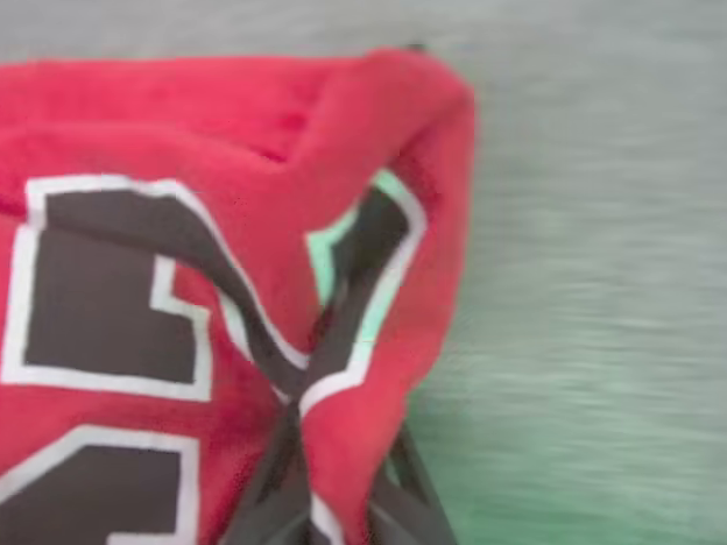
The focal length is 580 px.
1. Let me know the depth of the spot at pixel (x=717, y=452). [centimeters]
9.7 cm
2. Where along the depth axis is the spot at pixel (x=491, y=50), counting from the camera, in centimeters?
11.4 cm
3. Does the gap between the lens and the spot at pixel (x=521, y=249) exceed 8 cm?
yes
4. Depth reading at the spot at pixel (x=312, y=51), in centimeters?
11.3 cm
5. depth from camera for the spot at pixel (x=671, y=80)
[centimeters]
11.2 cm
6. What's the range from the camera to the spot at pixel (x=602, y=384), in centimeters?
9.9 cm
